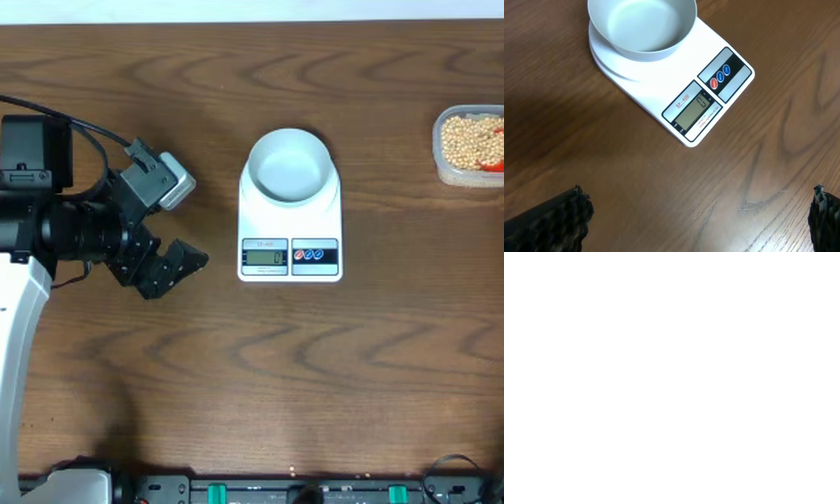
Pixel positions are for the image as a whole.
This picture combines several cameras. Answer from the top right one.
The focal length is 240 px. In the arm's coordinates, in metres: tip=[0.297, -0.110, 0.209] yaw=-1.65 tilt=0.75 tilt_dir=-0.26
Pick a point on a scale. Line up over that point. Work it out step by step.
Scale: pixel (708, 94)
Where the gripper would land: (673, 193)
Offset right in the picture ≈ 0.041 m
Offset up in the picture ≈ 0.131 m
Picture right, in the arm's axes = (cos(yaw), sin(yaw)) = (cos(-1.65), sin(-1.65)) = (-0.079, -0.997)
Picture up, in the arm's axes = (-sin(yaw), cos(yaw)) = (0.997, -0.079)
Move = offset right × picture right + offset up × picture up = 0.041 × (-0.079, -0.997) + 0.131 × (0.997, -0.079) = (0.127, -0.051) m
New position = tip + move = (0.297, -0.110) + (0.127, -0.051) = (0.424, -0.161) m
Distance to move = √(0.127² + (-0.051)²) = 0.137 m
Lined up to begin with (within 0.02 m)? 0.137 ≥ 0.02, so no
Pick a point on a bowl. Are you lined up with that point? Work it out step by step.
Bowl: pixel (643, 23)
Where the gripper would land: (673, 193)
Offset right in the picture ≈ -0.050 m
Offset up in the picture ≈ 0.212 m
Picture right, in the arm's axes = (cos(yaw), sin(yaw)) = (cos(-1.65), sin(-1.65)) = (-0.079, -0.997)
Picture up, in the arm's axes = (-sin(yaw), cos(yaw)) = (0.997, -0.079)
Move = offset right × picture right + offset up × picture up = -0.050 × (-0.079, -0.997) + 0.212 × (0.997, -0.079) = (0.215, 0.033) m
New position = tip + move = (0.297, -0.110) + (0.215, 0.033) = (0.512, -0.077) m
Distance to move = √(0.215² + 0.033²) = 0.218 m
Lined up (within 0.02 m)? 0.218 ≥ 0.02, so no
